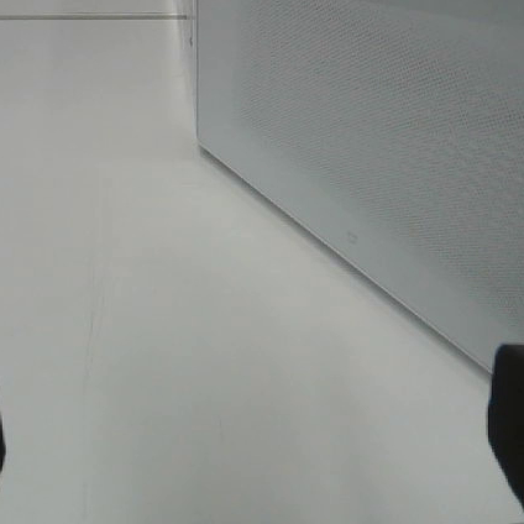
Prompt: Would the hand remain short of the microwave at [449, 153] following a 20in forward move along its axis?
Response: nope

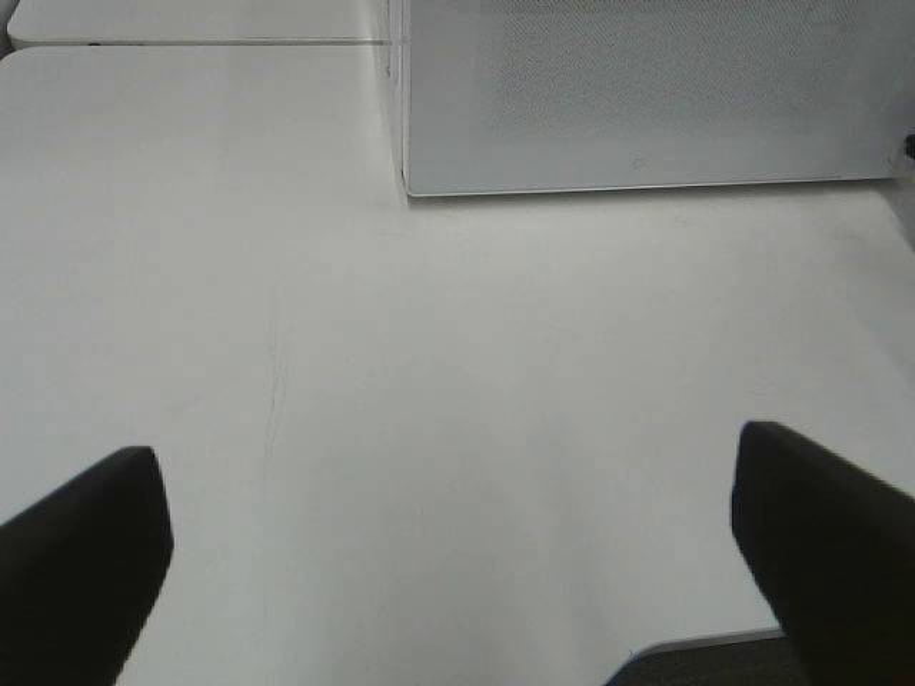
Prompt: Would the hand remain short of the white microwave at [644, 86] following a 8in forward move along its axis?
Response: yep

